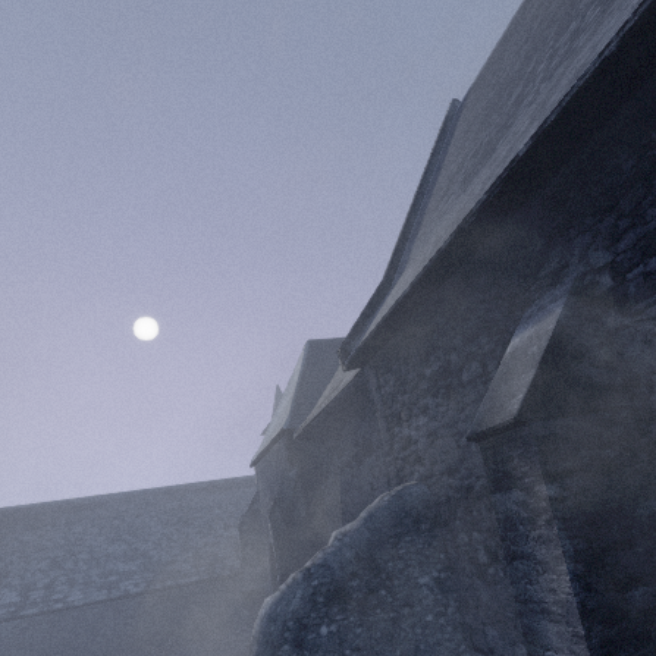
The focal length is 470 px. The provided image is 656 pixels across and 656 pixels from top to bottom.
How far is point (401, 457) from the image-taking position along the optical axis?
718 centimetres

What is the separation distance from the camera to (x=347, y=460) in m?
11.3

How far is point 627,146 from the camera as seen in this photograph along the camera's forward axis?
142 inches

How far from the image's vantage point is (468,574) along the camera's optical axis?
5.56 meters

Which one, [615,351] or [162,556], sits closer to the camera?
[615,351]

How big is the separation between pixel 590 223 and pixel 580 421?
1.64 meters

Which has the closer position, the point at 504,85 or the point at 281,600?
the point at 281,600

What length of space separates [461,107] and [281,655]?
11406 millimetres

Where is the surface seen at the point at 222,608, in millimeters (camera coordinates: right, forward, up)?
(-5877, 25089, -15659)

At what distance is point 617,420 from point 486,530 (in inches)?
94.6

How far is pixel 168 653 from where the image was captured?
20.8m

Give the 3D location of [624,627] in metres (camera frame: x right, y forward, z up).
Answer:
(1.86, 2.83, -1.89)

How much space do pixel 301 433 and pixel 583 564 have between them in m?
11.5

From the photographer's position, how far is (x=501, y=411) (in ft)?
11.5

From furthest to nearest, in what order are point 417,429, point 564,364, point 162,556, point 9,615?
1. point 162,556
2. point 9,615
3. point 417,429
4. point 564,364

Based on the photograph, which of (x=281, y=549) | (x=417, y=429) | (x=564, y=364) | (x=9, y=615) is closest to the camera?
(x=564, y=364)

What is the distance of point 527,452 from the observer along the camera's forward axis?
10.7 ft

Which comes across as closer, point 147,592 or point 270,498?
point 270,498

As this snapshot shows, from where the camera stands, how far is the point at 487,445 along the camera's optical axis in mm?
3682

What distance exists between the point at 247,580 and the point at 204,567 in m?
8.06

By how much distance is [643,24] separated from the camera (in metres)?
3.06

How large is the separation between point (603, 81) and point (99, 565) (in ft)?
101

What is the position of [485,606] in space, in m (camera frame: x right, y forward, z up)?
(1.83, 5.27, -3.27)
